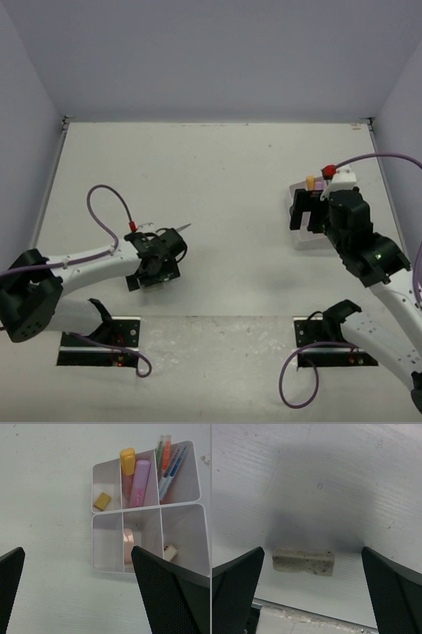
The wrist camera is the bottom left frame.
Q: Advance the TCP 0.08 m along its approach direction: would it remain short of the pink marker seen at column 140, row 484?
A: Yes.
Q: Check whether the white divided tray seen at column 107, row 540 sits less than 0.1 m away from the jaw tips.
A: No.
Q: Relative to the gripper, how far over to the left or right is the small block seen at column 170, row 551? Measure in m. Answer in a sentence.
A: To line the gripper up with the small block seen at column 170, row 551, it needs to move 0.152 m right.
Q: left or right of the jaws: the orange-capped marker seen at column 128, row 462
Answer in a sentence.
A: To grasp the orange-capped marker seen at column 128, row 462, the jaws have to slide right.
